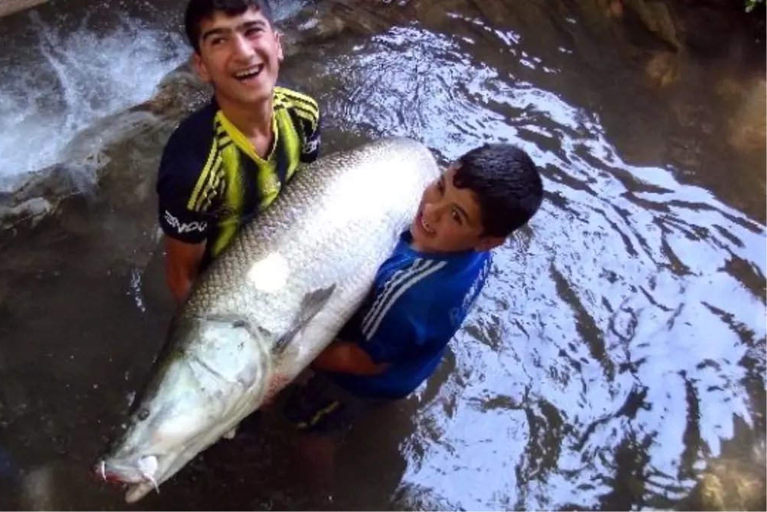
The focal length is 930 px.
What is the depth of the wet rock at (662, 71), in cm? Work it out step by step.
Edges: (644, 69), (680, 69)
Actual span ≈ 18.4 cm
Span in the image = 680 - 644 = 36 px
Distance from the camera = focal length · actual span / span in the image = 930 · 18.4 / 36 = 475.3 cm
